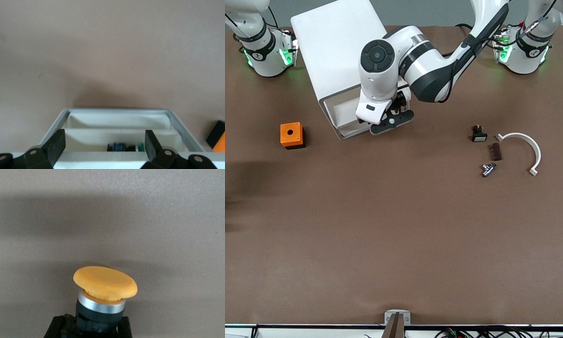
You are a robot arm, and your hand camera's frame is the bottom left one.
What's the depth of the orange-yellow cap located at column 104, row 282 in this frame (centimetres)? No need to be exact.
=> It's 14 centimetres away.
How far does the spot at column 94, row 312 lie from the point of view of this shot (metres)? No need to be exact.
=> It's 0.14 metres away.
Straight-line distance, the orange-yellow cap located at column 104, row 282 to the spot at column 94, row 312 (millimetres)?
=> Looks like 19 millimetres.
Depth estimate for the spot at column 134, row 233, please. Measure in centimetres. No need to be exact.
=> The depth is 17 centimetres.
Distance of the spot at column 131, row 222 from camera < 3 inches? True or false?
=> False.
